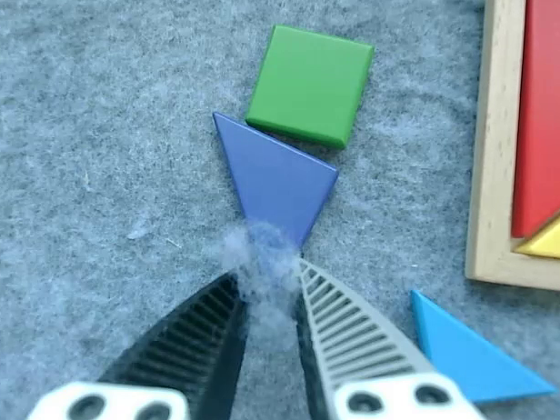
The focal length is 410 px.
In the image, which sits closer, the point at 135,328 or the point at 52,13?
the point at 135,328

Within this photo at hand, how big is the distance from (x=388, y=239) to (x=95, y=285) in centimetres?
9.9

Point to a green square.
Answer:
(309, 85)

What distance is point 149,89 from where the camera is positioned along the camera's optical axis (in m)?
0.148

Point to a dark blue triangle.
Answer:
[277,179]

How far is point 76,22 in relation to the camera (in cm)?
15.5

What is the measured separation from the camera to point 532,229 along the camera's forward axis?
4.82 inches

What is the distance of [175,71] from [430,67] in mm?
89

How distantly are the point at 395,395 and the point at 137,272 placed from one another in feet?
0.316

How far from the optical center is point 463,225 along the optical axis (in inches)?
5.20

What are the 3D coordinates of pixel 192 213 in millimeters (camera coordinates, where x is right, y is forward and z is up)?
(-30, 140, -1)

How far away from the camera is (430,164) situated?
136 millimetres

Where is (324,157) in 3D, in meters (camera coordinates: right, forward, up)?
(0.015, 0.139, 0.018)

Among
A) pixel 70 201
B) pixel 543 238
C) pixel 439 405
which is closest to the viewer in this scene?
pixel 439 405

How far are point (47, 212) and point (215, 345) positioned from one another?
0.294 ft

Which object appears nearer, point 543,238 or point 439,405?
point 439,405

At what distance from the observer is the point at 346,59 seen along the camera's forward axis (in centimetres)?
13.3

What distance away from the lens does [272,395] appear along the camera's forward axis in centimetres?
13.0

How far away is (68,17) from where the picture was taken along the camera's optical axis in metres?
0.156
